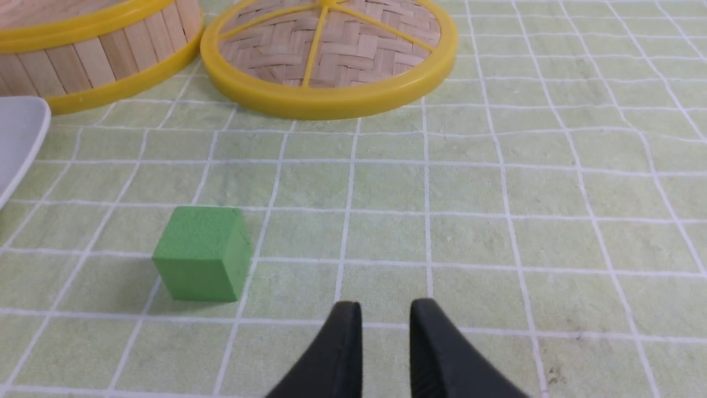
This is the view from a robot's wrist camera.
Planning a pinch grasp on the small green cube seen at (201,252): how wide is it?
[A] 1.4 cm
[B] 5.2 cm
[C] 0.7 cm
[D] 2.7 cm
[B]
So how far away from us is the small green cube seen at (201,252) in this picture?
[A] 90.8 cm
[B] 23.6 cm
[C] 46.3 cm
[D] 178.1 cm
[B]
